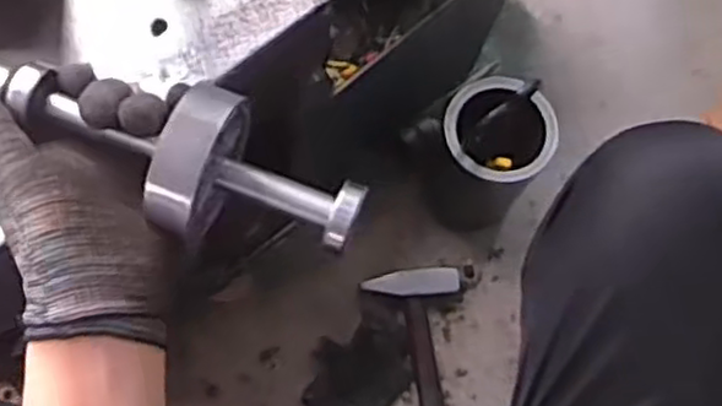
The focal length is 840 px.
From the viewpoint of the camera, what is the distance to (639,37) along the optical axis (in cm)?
120.2

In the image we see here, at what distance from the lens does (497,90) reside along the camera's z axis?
0.92 m

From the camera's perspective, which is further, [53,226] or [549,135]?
[549,135]

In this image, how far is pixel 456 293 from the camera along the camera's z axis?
1.02 m

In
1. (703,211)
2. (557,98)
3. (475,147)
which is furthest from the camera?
(557,98)

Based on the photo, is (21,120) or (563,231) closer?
(21,120)

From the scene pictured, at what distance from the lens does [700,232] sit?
1.879ft

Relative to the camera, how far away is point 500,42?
116.4 centimetres

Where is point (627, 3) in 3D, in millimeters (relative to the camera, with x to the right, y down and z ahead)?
(353, -267, 1208)

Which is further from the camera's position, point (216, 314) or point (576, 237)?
point (216, 314)

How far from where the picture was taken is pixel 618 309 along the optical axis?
59.1cm

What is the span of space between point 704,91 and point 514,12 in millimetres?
268

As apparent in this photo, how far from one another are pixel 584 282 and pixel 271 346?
47.6 cm

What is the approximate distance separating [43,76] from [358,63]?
45.6 cm

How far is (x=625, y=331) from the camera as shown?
0.59 m

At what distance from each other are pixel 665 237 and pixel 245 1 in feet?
1.11

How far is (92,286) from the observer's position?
15.26 inches

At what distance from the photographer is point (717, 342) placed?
0.57 metres

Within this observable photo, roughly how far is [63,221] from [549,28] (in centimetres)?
92.0

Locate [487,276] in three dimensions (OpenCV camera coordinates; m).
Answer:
(0.155, 0.093, 1.070)

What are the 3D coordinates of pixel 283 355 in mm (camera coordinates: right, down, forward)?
(-92, 181, 988)

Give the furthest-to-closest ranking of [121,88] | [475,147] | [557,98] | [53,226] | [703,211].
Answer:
[557,98], [475,147], [703,211], [121,88], [53,226]

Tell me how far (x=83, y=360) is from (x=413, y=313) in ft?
2.15
